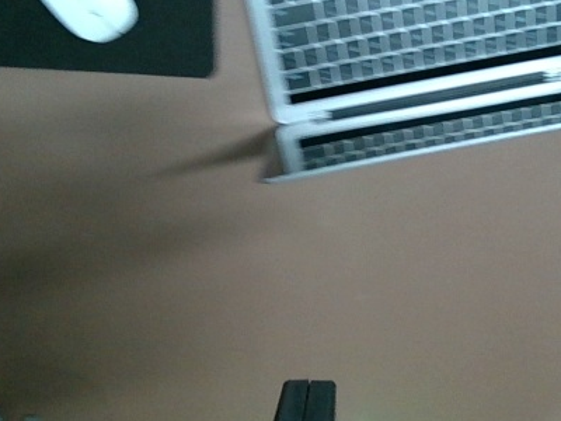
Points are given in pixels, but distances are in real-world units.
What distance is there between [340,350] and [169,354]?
0.186 m

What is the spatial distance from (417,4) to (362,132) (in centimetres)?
11.9

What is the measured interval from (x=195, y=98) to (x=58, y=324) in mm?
283

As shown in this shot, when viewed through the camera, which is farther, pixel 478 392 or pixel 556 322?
pixel 478 392

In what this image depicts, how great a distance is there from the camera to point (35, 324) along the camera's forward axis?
591 mm

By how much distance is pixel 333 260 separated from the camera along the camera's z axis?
1.831ft

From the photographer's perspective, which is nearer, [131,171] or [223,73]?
[223,73]

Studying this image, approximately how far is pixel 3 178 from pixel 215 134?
0.200m

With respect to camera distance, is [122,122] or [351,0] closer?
[351,0]

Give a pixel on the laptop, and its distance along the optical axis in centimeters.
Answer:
(436, 18), 45.9 centimeters

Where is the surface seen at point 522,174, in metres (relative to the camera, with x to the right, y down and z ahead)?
(0.241, -0.036, 0.518)

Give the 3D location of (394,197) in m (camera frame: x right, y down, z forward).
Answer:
(0.114, -0.013, 0.530)

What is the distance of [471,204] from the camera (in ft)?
1.744

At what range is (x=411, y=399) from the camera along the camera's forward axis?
0.629 meters

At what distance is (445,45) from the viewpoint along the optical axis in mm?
467

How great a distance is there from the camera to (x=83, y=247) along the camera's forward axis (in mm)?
557

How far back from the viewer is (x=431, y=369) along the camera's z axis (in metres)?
0.613

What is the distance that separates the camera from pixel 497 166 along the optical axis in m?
0.516
